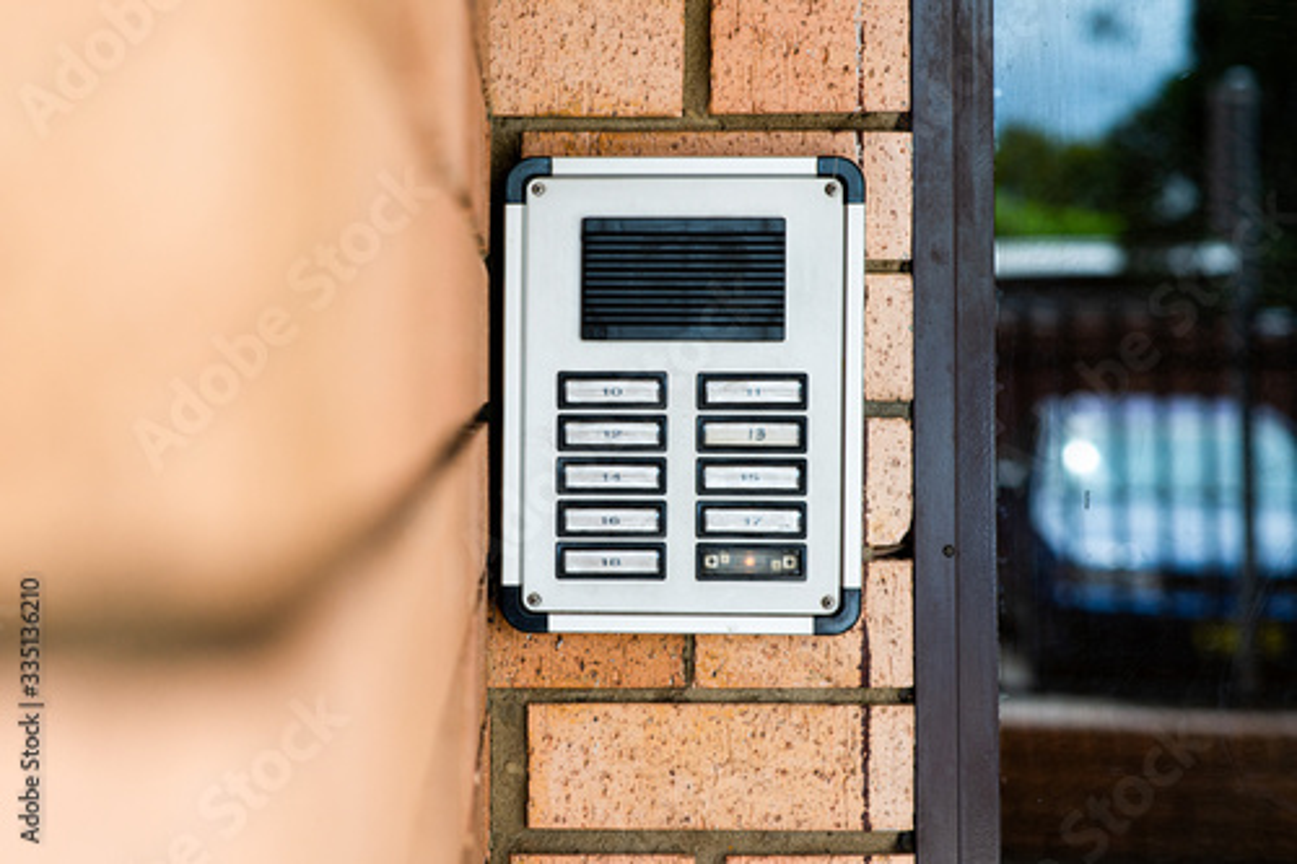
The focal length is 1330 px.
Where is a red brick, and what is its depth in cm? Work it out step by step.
Pixel: (696, 766)
Endpoints: (530, 766), (893, 743)
Size in the image = √((893 - 530)² + (766 - 743)²) = 364 px
Actual size ≈ 22.4 cm
Depth = focal length · actual size / size in the image = 1330 · 22.4 / 364 = 81.8 cm
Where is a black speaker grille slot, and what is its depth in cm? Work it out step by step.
Pixel: (683, 278)
Endpoints: (582, 278), (784, 278)
Size in the image = 784 - 582 = 202 px
Actual size ≈ 12.0 cm
Depth = focal length · actual size / size in the image = 1330 · 12.0 / 202 = 79.0 cm
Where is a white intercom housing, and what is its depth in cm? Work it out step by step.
Pixel: (680, 393)
Endpoints: (680, 631), (686, 159)
Size in the image = √((686 - 680)² + (631 - 159)²) = 472 px
Actual size ≈ 27.9 cm
Depth = focal length · actual size / size in the image = 1330 · 27.9 / 472 = 78.6 cm
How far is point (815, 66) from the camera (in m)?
0.829
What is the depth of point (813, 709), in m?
0.821
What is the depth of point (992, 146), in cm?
83.4
